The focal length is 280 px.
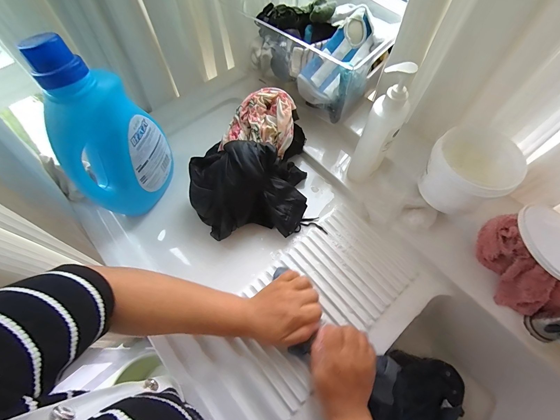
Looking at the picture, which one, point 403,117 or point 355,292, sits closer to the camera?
point 403,117

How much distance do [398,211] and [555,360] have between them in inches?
13.94

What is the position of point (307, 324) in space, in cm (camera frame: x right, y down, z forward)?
(4.0, 16.7, 39.9)

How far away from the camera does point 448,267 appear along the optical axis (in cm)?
52.4

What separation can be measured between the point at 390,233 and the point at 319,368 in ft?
0.910

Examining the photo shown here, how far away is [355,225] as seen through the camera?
53.7cm

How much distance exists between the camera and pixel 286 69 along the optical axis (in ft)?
1.874

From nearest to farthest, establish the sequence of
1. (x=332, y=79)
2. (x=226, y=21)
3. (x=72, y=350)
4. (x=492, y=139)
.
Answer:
(x=72, y=350) → (x=492, y=139) → (x=332, y=79) → (x=226, y=21)

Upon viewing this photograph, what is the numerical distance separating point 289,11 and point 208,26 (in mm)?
187

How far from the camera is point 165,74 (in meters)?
0.651

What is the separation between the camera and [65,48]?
0.344 meters

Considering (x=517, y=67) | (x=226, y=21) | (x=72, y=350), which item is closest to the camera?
(x=72, y=350)

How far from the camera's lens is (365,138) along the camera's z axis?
0.480m

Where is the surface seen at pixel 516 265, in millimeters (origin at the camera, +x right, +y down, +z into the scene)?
(373, 88, 433)

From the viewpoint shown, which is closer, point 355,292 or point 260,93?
point 355,292

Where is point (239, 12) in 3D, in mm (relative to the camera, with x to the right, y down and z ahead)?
(-92, -453, 632)

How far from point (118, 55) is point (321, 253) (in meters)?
0.548

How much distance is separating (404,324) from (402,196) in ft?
0.722

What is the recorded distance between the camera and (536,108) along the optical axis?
0.381m

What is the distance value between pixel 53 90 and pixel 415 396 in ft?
2.514

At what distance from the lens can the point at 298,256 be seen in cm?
51.1

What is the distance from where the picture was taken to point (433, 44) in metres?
0.451

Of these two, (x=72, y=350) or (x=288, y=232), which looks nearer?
(x=72, y=350)
